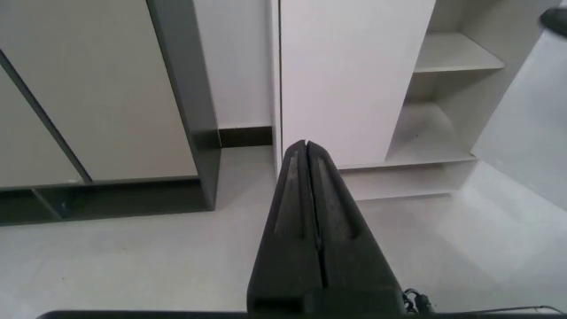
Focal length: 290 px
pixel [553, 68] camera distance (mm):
470
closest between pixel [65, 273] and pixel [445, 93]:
pixel [65, 273]
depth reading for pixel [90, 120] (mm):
506
